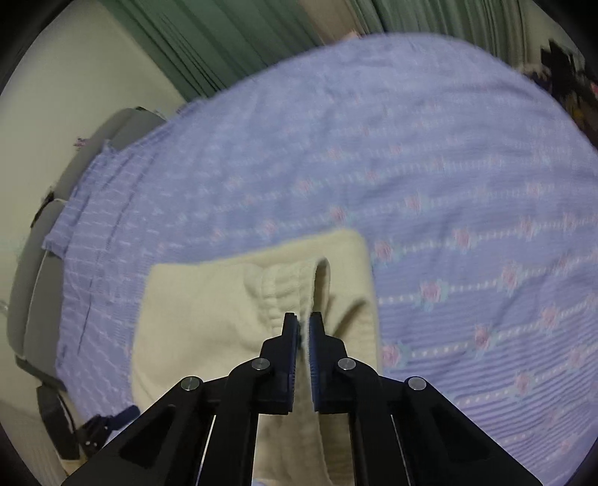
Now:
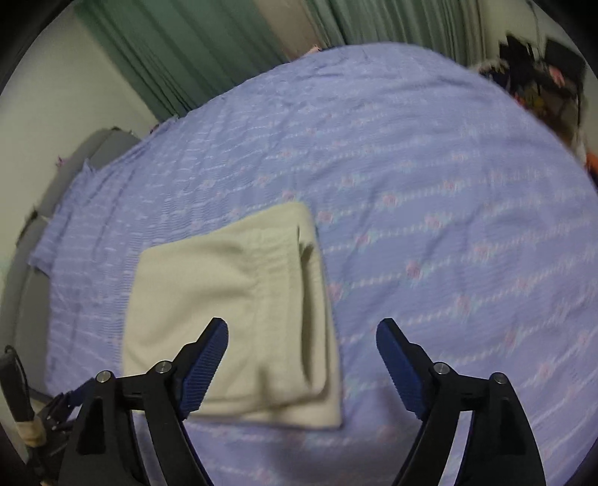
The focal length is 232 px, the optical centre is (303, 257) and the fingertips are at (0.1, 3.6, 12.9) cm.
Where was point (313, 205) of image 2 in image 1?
[369, 234]
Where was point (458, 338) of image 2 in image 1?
[510, 419]
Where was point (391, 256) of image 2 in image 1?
[461, 318]
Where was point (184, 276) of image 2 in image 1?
[195, 307]
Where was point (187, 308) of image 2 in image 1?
[196, 345]
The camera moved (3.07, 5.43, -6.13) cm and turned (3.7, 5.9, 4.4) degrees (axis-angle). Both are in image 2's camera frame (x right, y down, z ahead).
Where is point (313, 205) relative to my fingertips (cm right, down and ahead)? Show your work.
Same point in image 1: (369, 234)
Lens distortion: small
With the camera's turn undone = (369, 234) rotated by (-3.7, -5.9, -4.4) degrees = (342, 245)
Disparity in y = 245 − 205 = 40 px
Pixels from centre = 245 − 257 = -12 px
Depth = (focal length × move down − pixels from centre × move ahead) ÷ disparity = (232 × 5.43 − (-12) × (-6.13)) ÷ 40 = (1259.76 − 73.56) ÷ 40 = 1186.2 ÷ 40 = 29.7 cm
Right of the camera = (x − centre x) × depth ÷ focal length = (313 − 303) × 29.7 ÷ 232 = 1.3 cm
Down from the camera = (y − centre y) × depth ÷ focal length = (205 − 257) × 29.7 ÷ 232 = -6.7 cm
From the fingertips = (right, down, depth) − fingertips = (1.3, -6.7, 29.7) − (0.1, 3.6, 12.9) = (1.2, -10.3, 16.8) cm
Between the fingers? no
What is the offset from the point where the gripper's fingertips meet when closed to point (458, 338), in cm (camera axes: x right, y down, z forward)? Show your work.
Same point in image 1: (510, 419)
Lens distortion: too large to triangulate
Depth ≈ 17.0 cm
Right of the camera ≈ 14.4 cm
Down from the camera ≈ 7.6 cm
From the fingertips = (right, down, depth) − fingertips = (14.4, 7.6, 17.0) − (0.1, 3.6, 12.9) = (14.3, 4.0, 4.1) cm
Between the fingers? no
